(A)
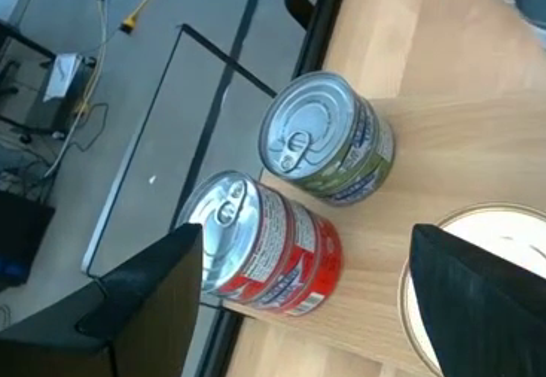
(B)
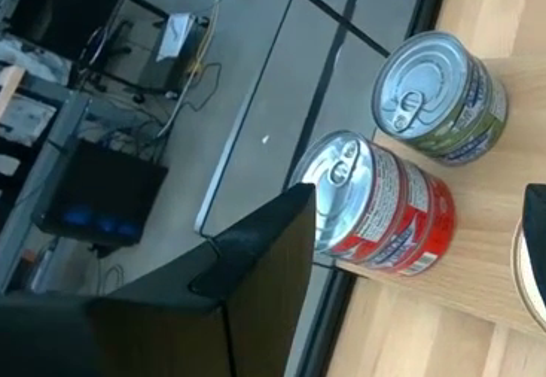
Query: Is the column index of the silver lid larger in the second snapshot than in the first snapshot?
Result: Yes.
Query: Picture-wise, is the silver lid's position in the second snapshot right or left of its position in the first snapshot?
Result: Right.
